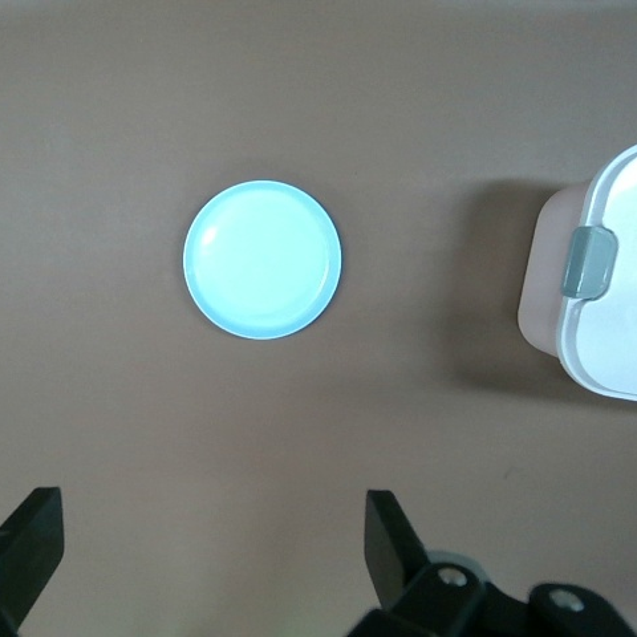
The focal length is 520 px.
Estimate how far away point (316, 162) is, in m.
0.607
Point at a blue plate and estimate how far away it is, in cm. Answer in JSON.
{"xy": [263, 251], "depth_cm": 61.1}
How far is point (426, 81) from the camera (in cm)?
59.2
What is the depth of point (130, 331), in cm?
63.7
